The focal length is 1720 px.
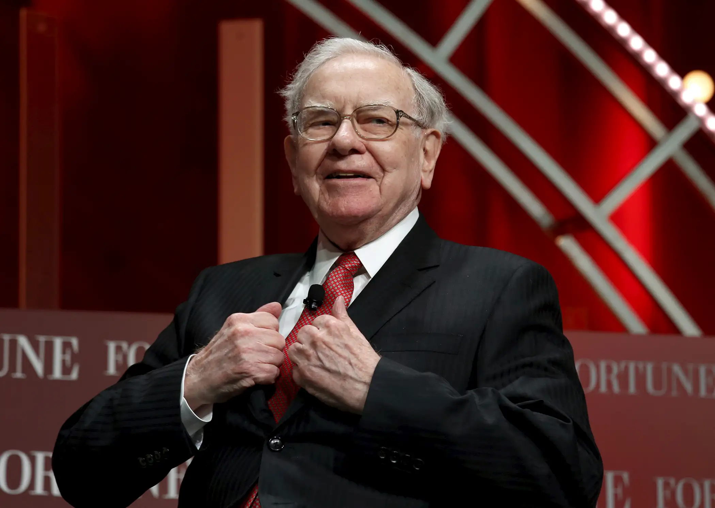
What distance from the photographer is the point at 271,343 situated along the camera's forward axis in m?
3.28

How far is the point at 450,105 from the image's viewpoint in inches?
291

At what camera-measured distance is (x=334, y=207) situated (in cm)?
366

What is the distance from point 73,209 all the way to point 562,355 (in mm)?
4199

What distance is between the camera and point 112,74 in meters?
7.34

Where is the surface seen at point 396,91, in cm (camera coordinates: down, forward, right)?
(-35, 373, 8)

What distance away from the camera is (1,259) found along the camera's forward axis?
22.7 feet

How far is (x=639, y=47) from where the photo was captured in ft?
20.9

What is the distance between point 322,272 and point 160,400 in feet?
1.92

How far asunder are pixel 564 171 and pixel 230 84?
1.67 m

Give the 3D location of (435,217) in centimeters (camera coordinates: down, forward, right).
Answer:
(-15, 722, 33)

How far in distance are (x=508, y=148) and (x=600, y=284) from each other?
1243mm

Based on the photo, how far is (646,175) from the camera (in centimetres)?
655

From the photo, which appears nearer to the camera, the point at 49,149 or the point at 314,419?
the point at 314,419

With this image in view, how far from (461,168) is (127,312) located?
225 cm

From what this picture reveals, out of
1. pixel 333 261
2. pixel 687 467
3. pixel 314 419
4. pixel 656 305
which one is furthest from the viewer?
pixel 656 305

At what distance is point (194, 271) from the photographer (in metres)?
7.26

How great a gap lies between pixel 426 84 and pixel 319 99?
33 centimetres

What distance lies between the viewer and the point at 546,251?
7289 mm

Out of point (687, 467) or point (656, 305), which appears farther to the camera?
point (656, 305)

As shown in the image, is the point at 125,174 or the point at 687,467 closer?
the point at 687,467

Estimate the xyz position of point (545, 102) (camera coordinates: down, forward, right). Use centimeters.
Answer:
(-65, 738, 81)

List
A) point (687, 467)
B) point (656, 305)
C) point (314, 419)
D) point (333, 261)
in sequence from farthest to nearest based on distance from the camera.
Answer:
point (656, 305)
point (687, 467)
point (333, 261)
point (314, 419)
